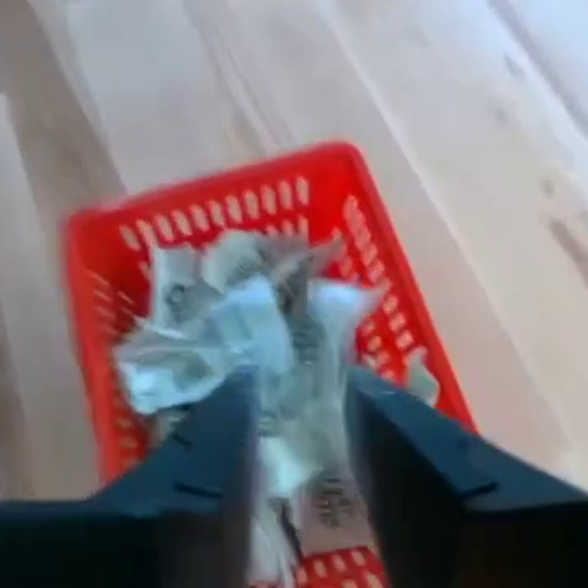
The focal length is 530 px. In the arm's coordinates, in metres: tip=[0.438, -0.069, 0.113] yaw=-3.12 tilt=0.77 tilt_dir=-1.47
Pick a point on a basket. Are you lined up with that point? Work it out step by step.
Basket: at (306, 193)
Going straight down, the gripper lands at: (306, 439)
Error right in the image: about 0.004 m
Error up in the image: about 0.094 m
Image right, in the arm's axes = (cos(yaw), sin(yaw)) = (cos(-3.12), sin(-3.12)) = (-1.000, -0.022)
Image up, in the arm's axes = (-sin(yaw), cos(yaw)) = (0.022, -1.000)
Move = error right * image right + error up * image up = 0.004 * (-1.000, -0.022) + 0.094 * (0.022, -1.000) = (-0.002, -0.094) m
New position = tip + move = (0.438, -0.069) + (-0.002, -0.094) = (0.436, -0.163) m
Distance to move = sqrt((-0.002)^2 + (-0.094)^2) = 0.094 m
Lined up (within 0.02 m)? 0.094 >= 0.02, so no
